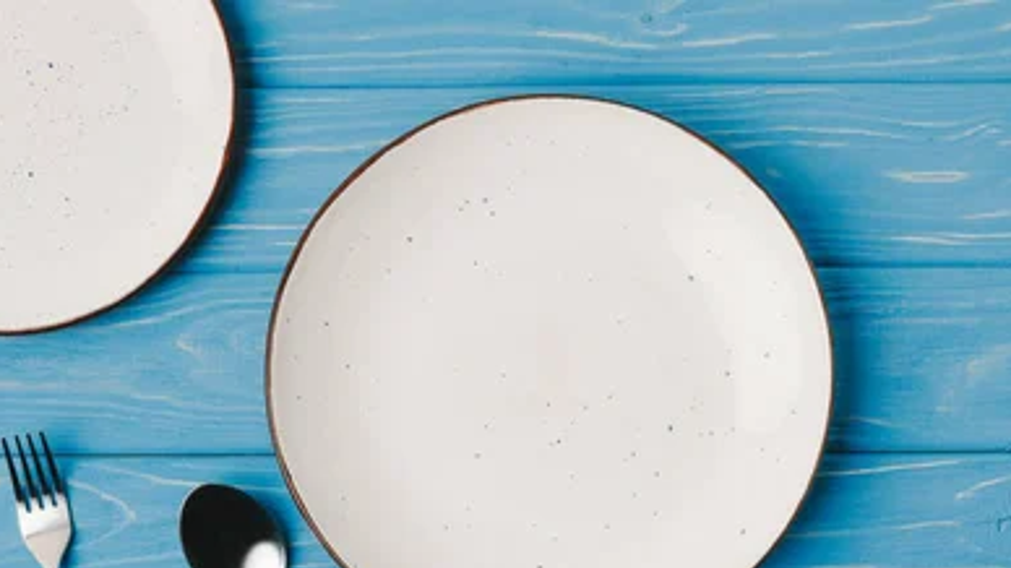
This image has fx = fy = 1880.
### What's the distance between the fork at pixel x=50, y=551 and the round white plate at pixel x=551, y=373 in centimeters?
25.5 cm.

### What's the distance between the spot at pixel x=149, y=152 and the spot at pixel x=889, y=155 in centimeters?
35.4 cm.

### What's the distance between the spot at pixel x=32, y=498 and the spot at pixel x=470, y=220 in centimeters?
24.9 cm.

### What's the distance to the round white plate at pixel x=551, y=373 from the camera position in centimeters?
89.0 cm.

### Would you say the fork at pixel x=50, y=551 sits under 220 cm away from the camera?
Yes.

